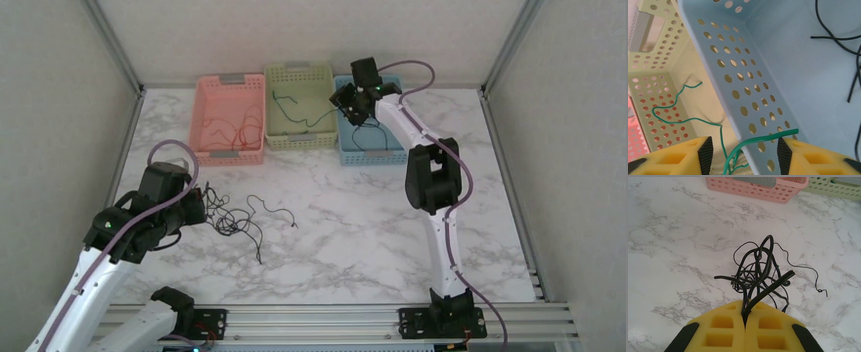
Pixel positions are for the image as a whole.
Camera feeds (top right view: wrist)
Q1. what is distance of point (793, 73) to the camera
(A) 322 millimeters
(B) 149 millimeters
A1. (B) 149 millimeters

Q2. Is the gap between the camera and point (749, 26) smaller than 90 millimeters?
(A) Yes
(B) No
A2. (B) No

Q3. What depth would a depth sensor at the camera report for point (658, 28)?
(A) 215 millimeters
(B) 95 millimeters
(C) 323 millimeters
(D) 143 millimeters
A3. (A) 215 millimeters

Q4. Quick check: how far is point (819, 109) from point (749, 26)?
(A) 121 millimeters
(B) 232 millimeters
A4. (A) 121 millimeters

Q5. Please determine how far apart point (658, 28) and point (732, 51) are.
(A) 85 millimeters
(B) 266 millimeters
(C) 151 millimeters
A5. (C) 151 millimeters

